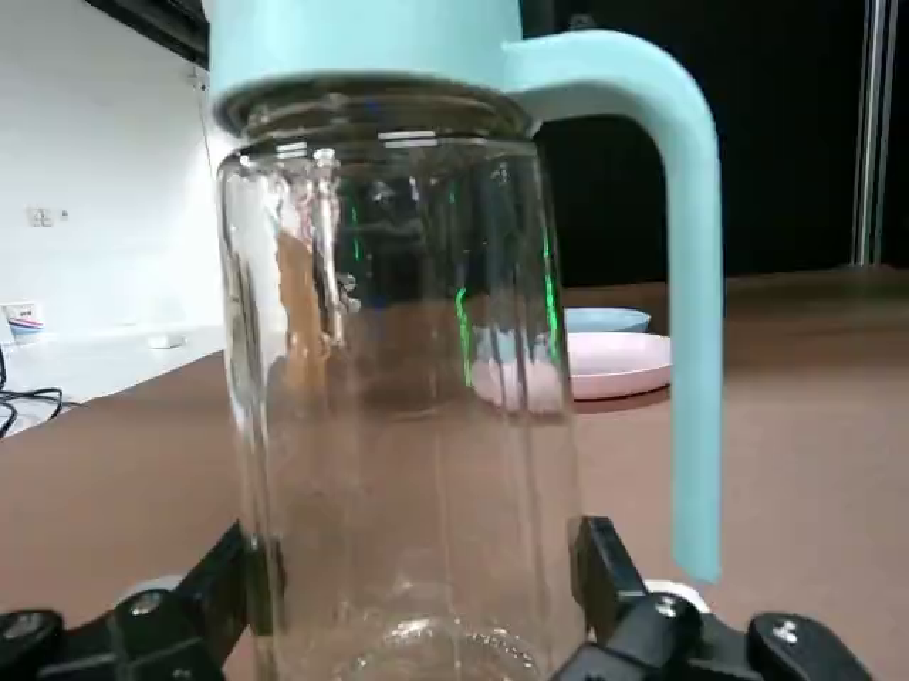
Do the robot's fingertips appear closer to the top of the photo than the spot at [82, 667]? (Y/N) Y
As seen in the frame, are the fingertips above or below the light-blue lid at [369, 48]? below
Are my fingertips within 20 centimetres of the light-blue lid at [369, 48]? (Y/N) Y
